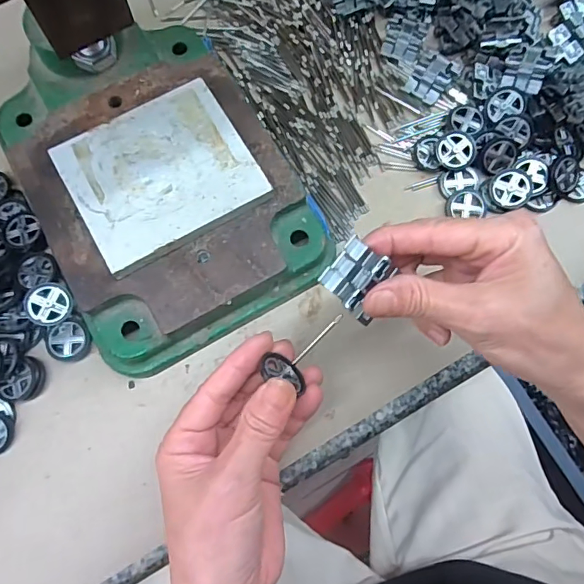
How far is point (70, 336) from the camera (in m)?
0.30
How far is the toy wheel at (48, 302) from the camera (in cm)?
30.9
